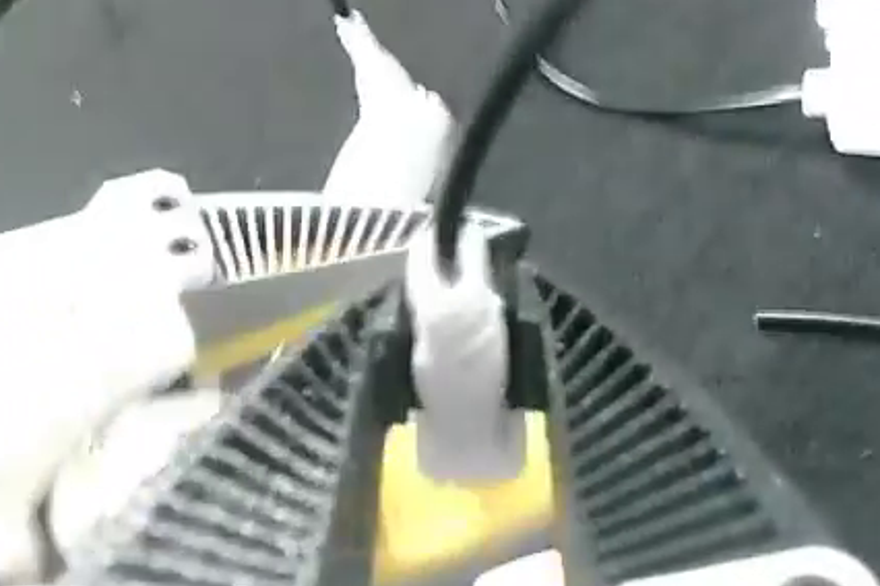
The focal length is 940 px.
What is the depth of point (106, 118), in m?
0.46
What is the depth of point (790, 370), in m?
0.23
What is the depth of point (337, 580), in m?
0.09
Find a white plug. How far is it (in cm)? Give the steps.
Pixel: (472, 436)
Edge pixels: (411, 358), (510, 351)
Span in the image = √((510 − 411)² + (358 − 351)²) = 99 px
Real span ≈ 1.3 cm
Distance = focal length × real span ÷ span in the image = 940 × 1.3 ÷ 99 = 12.3 cm
